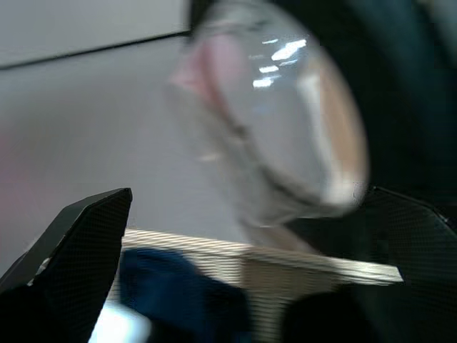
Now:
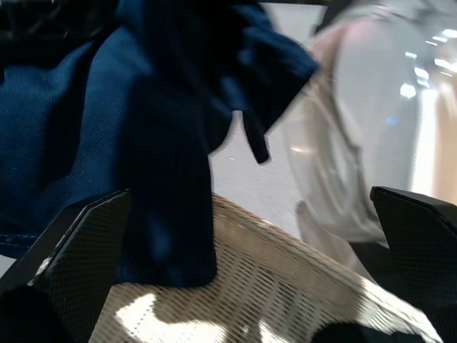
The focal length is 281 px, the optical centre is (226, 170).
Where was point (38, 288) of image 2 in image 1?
on the gripper
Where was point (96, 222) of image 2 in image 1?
on the gripper
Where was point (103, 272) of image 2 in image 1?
on the gripper
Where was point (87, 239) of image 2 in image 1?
on the gripper
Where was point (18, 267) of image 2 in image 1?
on the gripper
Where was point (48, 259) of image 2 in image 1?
on the gripper
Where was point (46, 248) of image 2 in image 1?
on the gripper
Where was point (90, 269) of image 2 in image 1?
on the gripper
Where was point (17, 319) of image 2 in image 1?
on the gripper
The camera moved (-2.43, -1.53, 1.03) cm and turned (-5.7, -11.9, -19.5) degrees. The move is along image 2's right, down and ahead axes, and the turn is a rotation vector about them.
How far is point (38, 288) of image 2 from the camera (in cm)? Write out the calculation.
Match in image 1: it moves with the camera, so can't triangulate
Estimated depth ≈ 5.4 cm
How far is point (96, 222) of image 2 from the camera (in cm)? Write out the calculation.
Match in image 1: it moves with the camera, so can't triangulate
Estimated depth ≈ 7.8 cm
